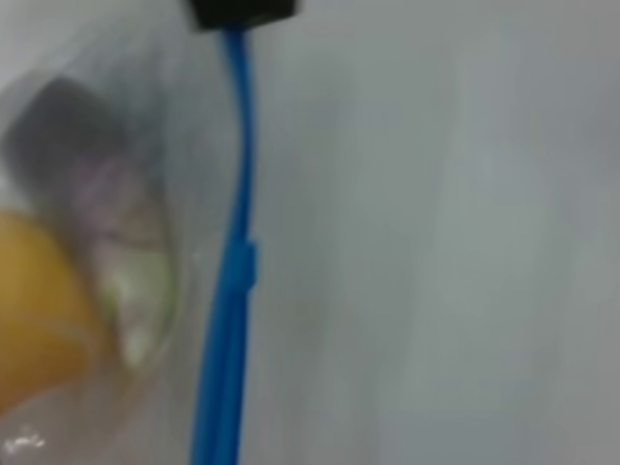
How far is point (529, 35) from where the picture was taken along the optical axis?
0.27 meters

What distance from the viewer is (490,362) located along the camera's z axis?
0.27 meters

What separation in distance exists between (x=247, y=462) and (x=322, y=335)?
0.164 feet

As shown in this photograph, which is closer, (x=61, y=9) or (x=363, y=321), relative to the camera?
(x=363, y=321)

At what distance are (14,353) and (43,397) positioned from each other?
2.1 centimetres

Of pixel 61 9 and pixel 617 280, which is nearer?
pixel 617 280

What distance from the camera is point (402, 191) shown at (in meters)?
0.29

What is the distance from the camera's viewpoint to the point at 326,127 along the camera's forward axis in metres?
0.31

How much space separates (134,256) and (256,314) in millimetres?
47

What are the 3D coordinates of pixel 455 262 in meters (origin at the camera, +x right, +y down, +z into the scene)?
(0.044, 0.009, 0.277)

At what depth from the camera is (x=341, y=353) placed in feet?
0.97

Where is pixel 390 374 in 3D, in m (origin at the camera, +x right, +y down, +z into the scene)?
(0.025, 0.044, 0.284)

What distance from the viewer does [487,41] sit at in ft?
0.91

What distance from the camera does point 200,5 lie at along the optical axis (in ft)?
0.59

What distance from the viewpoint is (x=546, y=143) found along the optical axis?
263 millimetres

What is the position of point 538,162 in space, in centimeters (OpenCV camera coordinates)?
(6.6, -2.0, 26.4)

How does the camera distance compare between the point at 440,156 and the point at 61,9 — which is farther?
the point at 61,9

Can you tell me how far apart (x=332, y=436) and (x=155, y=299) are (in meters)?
0.08

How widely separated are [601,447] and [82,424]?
0.17m

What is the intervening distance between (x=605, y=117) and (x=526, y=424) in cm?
8.8

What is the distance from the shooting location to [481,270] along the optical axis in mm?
272
